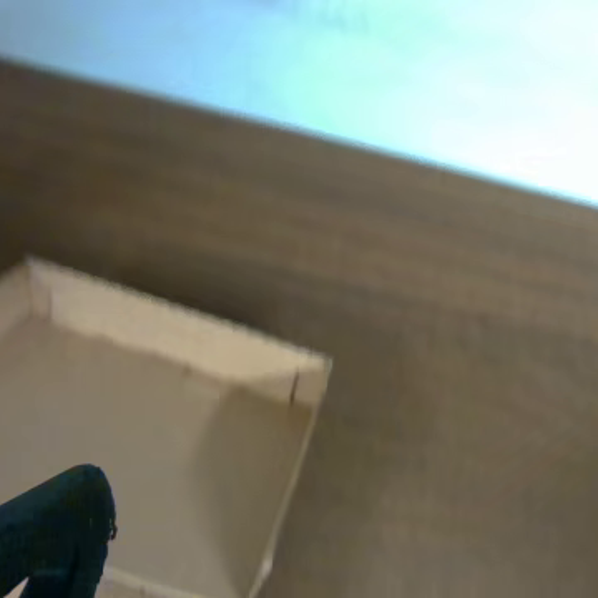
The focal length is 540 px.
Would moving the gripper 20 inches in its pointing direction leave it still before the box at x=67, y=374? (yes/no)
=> No
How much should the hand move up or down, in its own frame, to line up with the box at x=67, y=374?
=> Down by 5.5 inches
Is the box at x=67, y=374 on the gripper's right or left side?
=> Left
